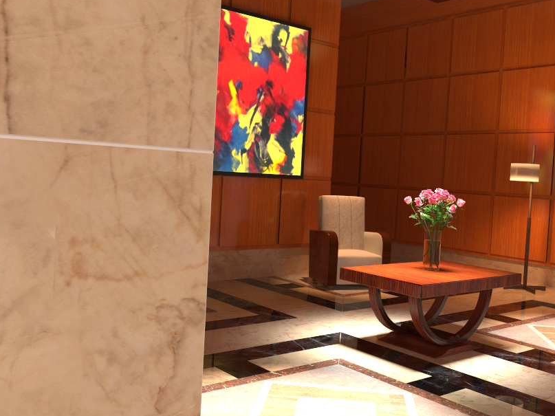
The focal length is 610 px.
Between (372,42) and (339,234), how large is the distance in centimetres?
405

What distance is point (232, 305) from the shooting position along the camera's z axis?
5359 mm

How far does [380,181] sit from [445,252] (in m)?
1.55

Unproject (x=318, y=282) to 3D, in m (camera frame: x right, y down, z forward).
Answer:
(0.46, 0.82, 6.76)

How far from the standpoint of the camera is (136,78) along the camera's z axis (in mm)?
757

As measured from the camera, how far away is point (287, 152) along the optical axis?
688cm

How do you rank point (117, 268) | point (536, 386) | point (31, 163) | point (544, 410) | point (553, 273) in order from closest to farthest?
point (31, 163) < point (117, 268) < point (544, 410) < point (536, 386) < point (553, 273)

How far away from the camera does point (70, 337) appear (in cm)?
73

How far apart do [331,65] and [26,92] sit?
684 cm

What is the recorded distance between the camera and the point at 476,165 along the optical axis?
8017 millimetres

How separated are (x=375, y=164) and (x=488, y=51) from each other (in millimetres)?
2407

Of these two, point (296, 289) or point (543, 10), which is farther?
point (543, 10)

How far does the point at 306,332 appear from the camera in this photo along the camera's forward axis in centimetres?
457

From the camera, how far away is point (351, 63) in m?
9.88

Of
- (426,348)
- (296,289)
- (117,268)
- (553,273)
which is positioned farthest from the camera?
(553,273)

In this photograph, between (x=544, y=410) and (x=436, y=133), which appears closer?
(x=544, y=410)

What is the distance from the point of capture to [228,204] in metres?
6.51

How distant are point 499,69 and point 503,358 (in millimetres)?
4794

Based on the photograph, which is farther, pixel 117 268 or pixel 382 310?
pixel 382 310

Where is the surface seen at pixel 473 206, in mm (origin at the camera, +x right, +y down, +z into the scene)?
(2609, -19, 8057)

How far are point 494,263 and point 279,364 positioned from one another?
4.98m

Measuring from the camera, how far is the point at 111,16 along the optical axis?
73 cm

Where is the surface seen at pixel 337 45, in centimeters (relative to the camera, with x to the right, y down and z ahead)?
(72, -197, 733)
